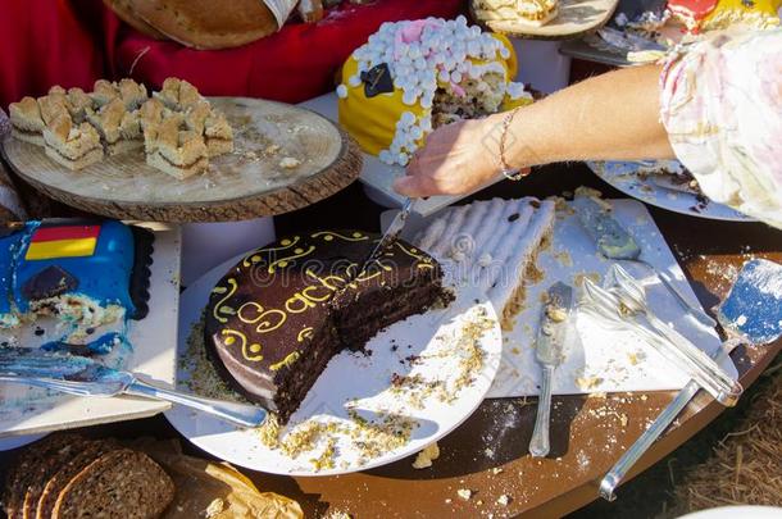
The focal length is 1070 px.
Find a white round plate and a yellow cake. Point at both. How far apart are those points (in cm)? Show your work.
White round plate: pixel (363, 390), depth ≈ 110.1 cm
Yellow cake: pixel (424, 83), depth ≈ 135.0 cm
Offset across the image ≈ 36.5 cm
Depth offset = 135.0 - 110.1 = 24.9 cm
Straight-line distance = √(offset across the image² + depth offset²) = √(36.5² + 24.9²) = 44.2 cm
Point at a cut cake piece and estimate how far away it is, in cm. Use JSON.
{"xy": [491, 247], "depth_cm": 127.7}
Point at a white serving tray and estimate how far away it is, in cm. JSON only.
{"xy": [594, 340], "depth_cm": 120.2}
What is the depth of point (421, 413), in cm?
106.7
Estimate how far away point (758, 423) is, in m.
1.384
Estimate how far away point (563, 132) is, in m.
1.082
